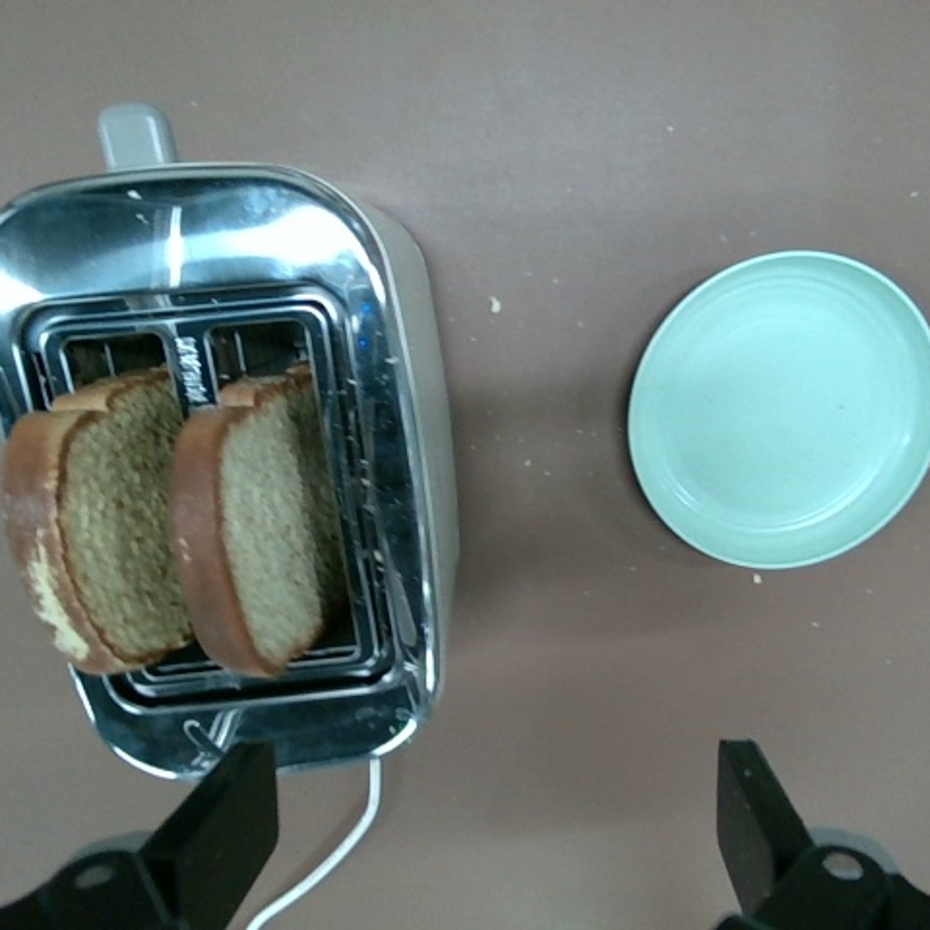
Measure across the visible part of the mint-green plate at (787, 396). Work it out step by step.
Physical size ≈ 20.0 cm
Edge pixels: (786, 252), (786, 566)
Size in the image = 566 − 252 = 314 px
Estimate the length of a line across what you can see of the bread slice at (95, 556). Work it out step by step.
Physical size ≈ 10.3 cm
Edge pixels: (88, 387), (101, 673)
Size in the image = √((101 − 88)² + (673 − 387)²) = 286 px
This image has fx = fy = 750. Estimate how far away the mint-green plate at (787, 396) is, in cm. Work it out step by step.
Depth = focal length × physical size / size in the image = 750 × 20.0 / 314 = 47.8 cm
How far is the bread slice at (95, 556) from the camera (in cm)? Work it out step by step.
Depth = focal length × physical size / size in the image = 750 × 10.3 / 286 = 27.0 cm
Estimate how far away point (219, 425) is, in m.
0.252
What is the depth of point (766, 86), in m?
0.436
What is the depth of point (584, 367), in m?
0.471
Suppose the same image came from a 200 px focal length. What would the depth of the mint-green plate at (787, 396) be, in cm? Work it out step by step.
Depth = focal length × physical size / size in the image = 200 × 20.0 / 314 = 12.7 cm
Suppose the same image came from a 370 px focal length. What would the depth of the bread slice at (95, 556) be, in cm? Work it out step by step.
Depth = focal length × physical size / size in the image = 370 × 10.3 / 286 = 13.3 cm
